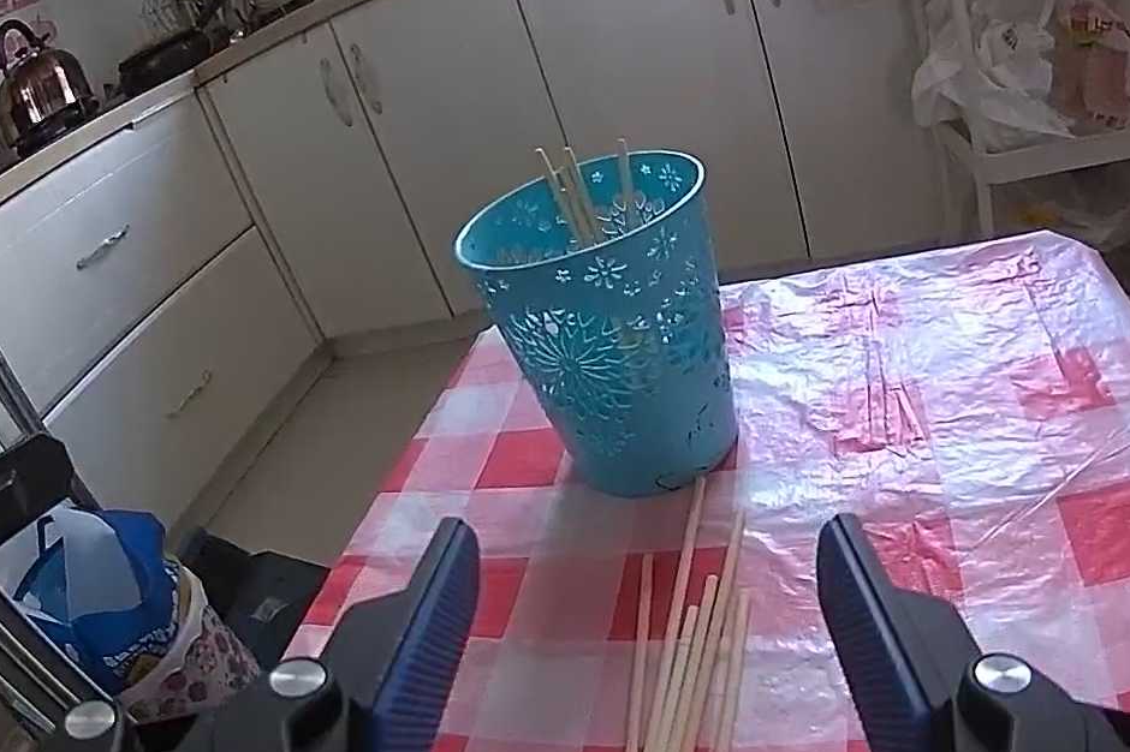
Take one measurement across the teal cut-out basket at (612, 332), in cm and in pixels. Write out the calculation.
Physical span: about 10.9 cm
Edges: (507, 341), (720, 313)
Span in the image = sqrt((720 - 507)^2 + (341 - 313)^2) = 215 px
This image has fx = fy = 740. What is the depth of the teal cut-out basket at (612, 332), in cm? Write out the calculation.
Depth = focal length * physical span / span in the image = 740 * 10.9 / 215 = 37.5 cm
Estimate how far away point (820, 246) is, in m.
1.290
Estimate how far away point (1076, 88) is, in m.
0.917
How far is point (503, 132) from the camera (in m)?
1.270
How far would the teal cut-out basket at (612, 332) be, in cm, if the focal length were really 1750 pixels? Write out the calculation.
Depth = focal length * physical span / span in the image = 1750 * 10.9 / 215 = 88.7 cm
